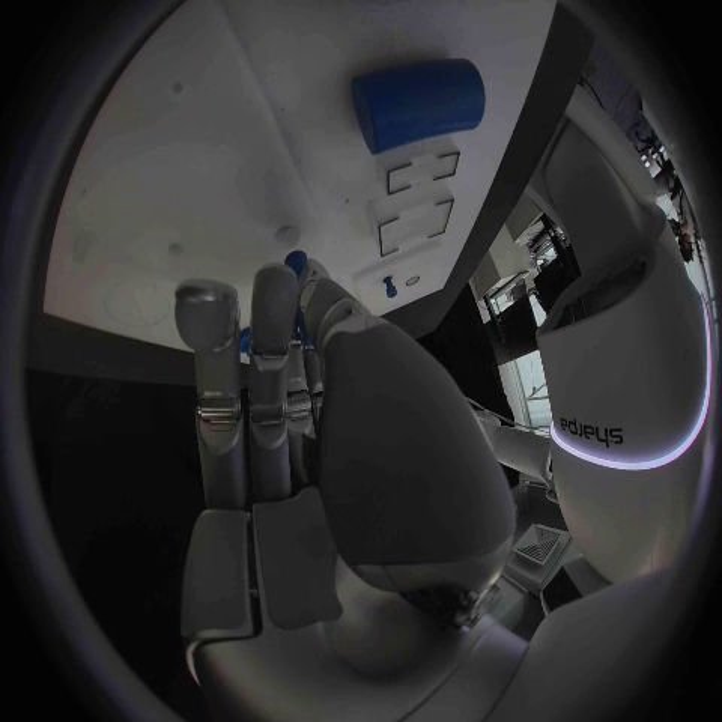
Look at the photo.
[request] Which of the surface at (250, 253) and the surface at (312, 151) is at the greater distance from the camera?
[reply] The more distant is the surface at (250, 253).
[request] Order the surface at (378, 205) and the surface at (504, 402) by distance to the camera: which is closest?
[reply] Looks like the surface at (378, 205).
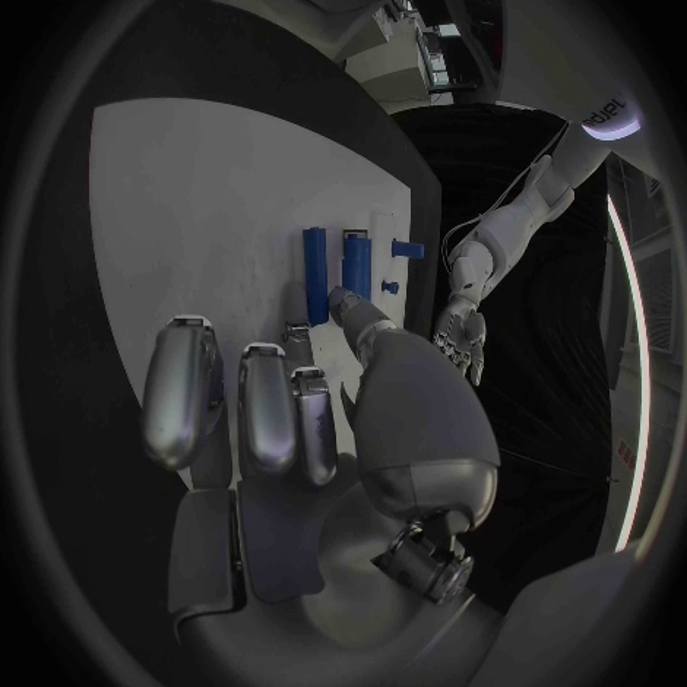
[request] Which of the surface at (333, 138) and the surface at (186, 237) is at the greater distance from the camera?
[reply] The more distant is the surface at (333, 138).
[request] Order the surface at (332, 247) and the surface at (335, 336) by distance to the camera: which is closest?
[reply] Looks like the surface at (332, 247).
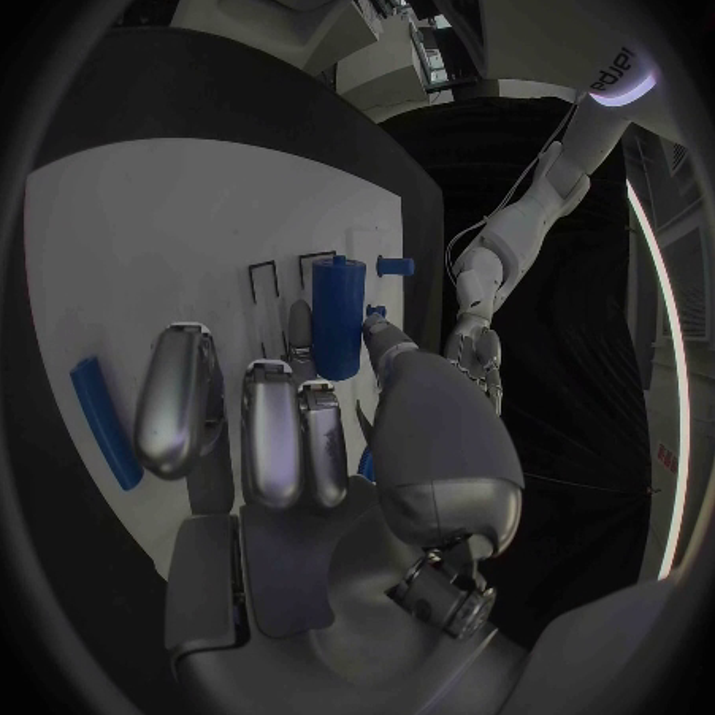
[request] Which of the surface at (460, 211) and the surface at (248, 284) is at the greater distance from the camera?
[reply] The more distant is the surface at (460, 211).
[request] Order the surface at (230, 210) and the surface at (422, 145) by distance to the camera: which is closest?
[reply] Looks like the surface at (230, 210).
